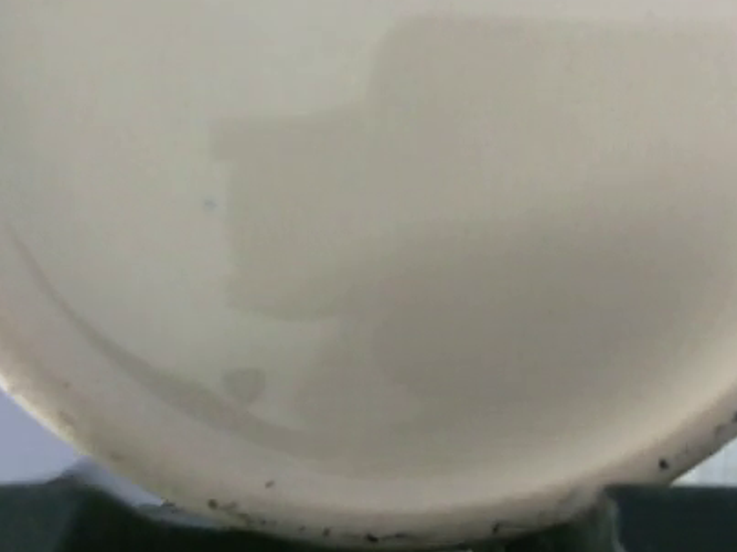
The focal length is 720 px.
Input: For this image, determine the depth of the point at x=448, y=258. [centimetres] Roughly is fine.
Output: 6
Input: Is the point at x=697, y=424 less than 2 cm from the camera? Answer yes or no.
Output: No.
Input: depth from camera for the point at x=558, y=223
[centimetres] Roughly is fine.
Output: 6
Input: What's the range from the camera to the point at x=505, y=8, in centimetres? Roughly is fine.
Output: 6
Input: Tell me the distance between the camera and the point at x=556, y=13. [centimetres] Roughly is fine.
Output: 6
